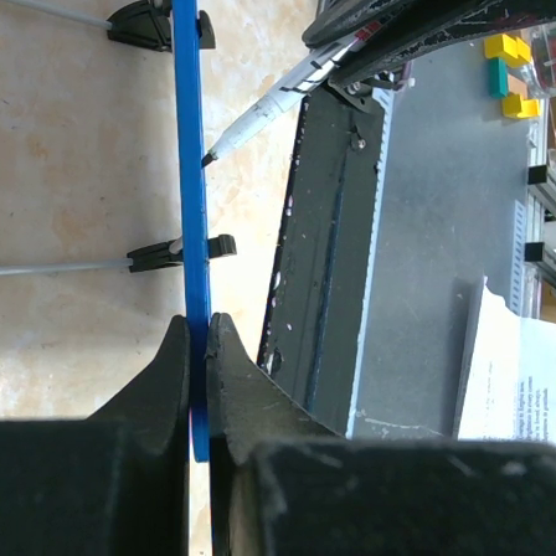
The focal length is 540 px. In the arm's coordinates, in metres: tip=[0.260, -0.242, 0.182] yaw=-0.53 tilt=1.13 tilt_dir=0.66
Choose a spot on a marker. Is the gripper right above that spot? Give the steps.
Marker: at (313, 68)
Going straight down, the gripper lands at: (1, 326)
Gap right in the image ≈ 0.041 m
Gap up in the image ≈ 0.087 m
Image right, in the arm's axes = (cos(yaw), sin(yaw)) = (cos(-0.53), sin(-0.53)) = (0.863, -0.506)
Image up, in the arm's axes = (-sin(yaw), cos(yaw)) = (0.506, 0.863)
Move = gap right × image right + gap up × image up = 0.041 × (0.863, -0.506) + 0.087 × (0.506, 0.863) = (0.079, 0.054) m
New position = tip + move = (0.260, -0.242) + (0.079, 0.054) = (0.339, -0.188) m
Length of the move = √(0.079² + 0.054²) = 0.096 m
Lined up (within 0.02 m)? 0.096 ≥ 0.02, so no
